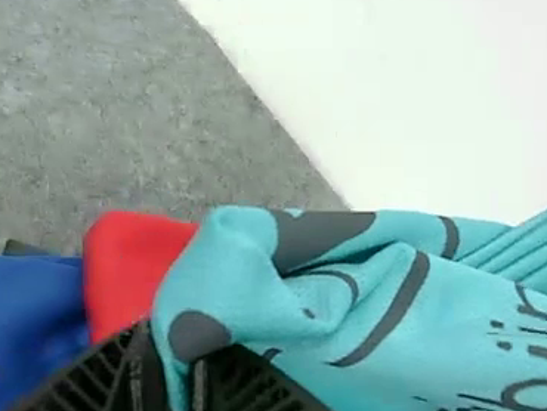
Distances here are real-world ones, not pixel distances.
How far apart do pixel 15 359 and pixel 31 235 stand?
0.07 meters

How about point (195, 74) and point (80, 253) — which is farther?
point (195, 74)

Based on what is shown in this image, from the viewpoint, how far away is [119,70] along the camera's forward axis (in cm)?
41.0

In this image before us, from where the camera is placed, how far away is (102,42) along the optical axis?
0.42 metres

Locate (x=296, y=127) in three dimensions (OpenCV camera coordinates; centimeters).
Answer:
(1.8, -6.0, 53.2)

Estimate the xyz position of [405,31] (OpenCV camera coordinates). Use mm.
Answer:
(87, -115, 465)

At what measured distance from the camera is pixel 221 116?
437mm

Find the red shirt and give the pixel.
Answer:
(129, 277)

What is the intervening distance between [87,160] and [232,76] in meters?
0.15

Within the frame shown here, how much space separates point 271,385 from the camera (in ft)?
0.35

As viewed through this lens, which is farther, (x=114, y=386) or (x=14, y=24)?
(x=14, y=24)

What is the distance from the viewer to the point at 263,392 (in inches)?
4.17

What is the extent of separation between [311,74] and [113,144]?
19.2 centimetres

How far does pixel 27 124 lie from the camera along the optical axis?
341 mm

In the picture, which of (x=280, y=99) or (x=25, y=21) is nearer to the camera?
(x=25, y=21)

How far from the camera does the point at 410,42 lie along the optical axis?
1.533ft

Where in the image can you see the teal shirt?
(407, 342)

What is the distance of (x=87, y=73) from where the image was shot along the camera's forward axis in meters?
0.39

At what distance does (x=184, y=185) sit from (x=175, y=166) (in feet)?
0.05
